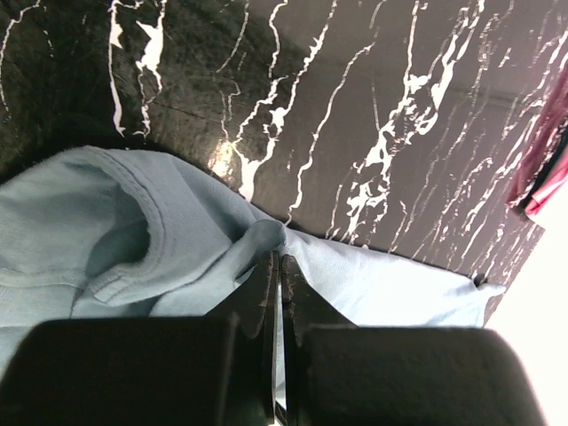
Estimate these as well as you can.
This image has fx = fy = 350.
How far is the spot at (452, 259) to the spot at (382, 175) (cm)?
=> 22.5 centimetres
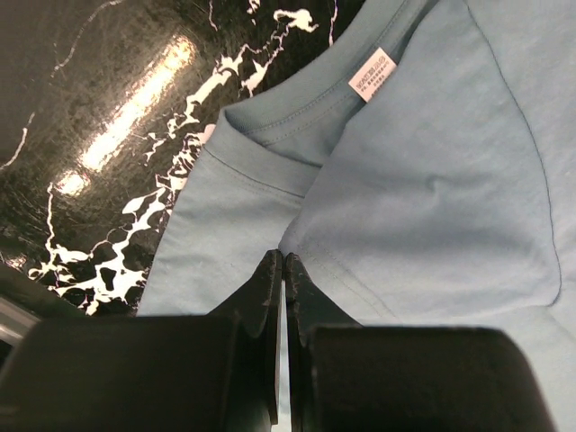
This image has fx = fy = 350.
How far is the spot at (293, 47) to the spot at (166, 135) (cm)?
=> 8.7 centimetres
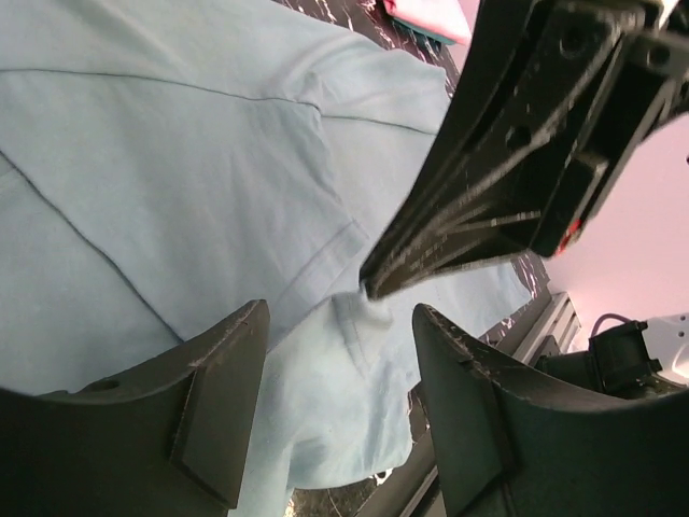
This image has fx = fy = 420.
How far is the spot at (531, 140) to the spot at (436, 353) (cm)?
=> 8.1 centimetres
